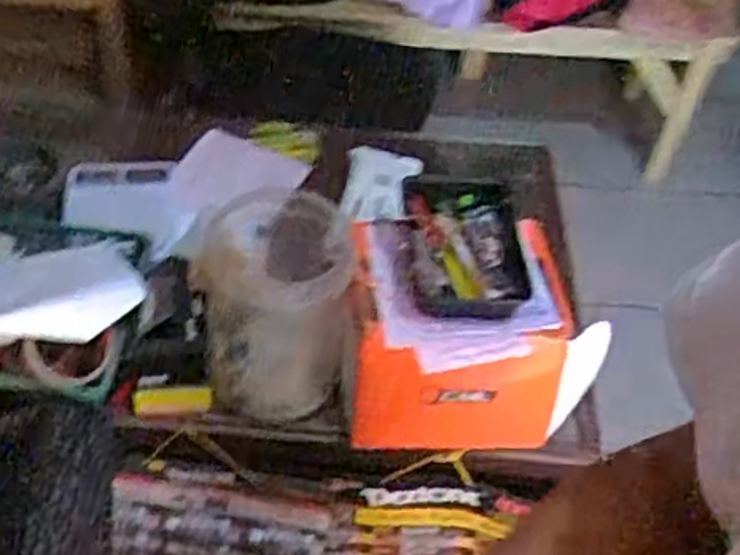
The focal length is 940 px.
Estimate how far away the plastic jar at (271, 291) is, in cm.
95.5
